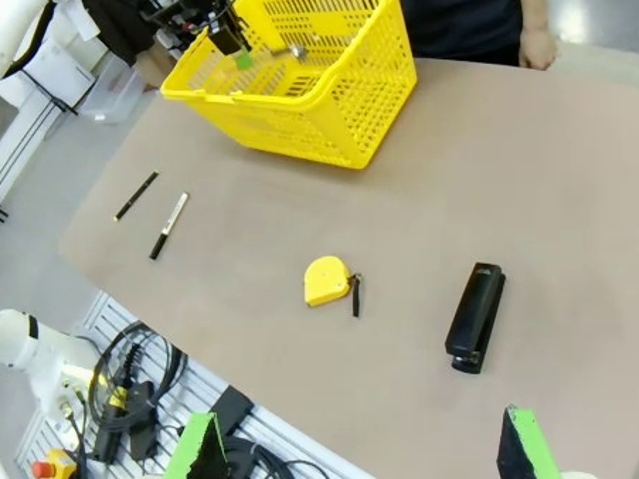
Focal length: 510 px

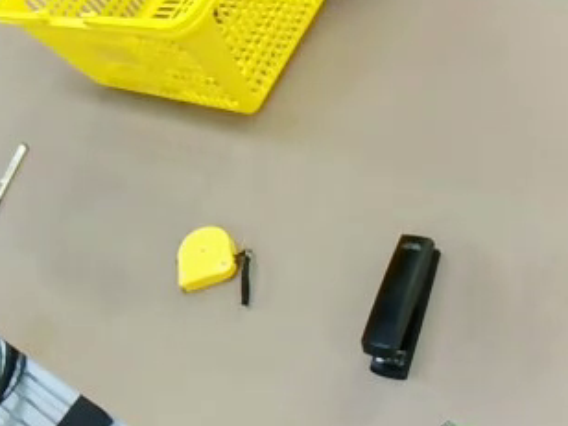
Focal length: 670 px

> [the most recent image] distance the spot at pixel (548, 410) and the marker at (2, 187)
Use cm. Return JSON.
{"result_cm": 73.1}
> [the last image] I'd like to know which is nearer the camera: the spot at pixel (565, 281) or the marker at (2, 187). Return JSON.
{"result": "spot at pixel (565, 281)"}
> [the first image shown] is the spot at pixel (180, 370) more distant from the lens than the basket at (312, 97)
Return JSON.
{"result": true}
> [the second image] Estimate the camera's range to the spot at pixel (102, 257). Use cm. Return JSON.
{"result_cm": 73.1}
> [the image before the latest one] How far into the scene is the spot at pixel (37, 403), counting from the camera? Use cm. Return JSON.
{"result_cm": 230.0}
